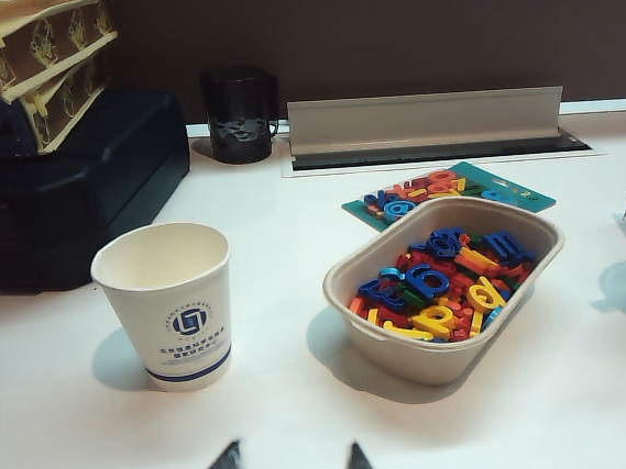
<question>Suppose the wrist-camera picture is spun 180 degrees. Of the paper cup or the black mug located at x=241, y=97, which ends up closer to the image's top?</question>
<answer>the paper cup</answer>
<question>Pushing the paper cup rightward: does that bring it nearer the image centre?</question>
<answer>yes</answer>
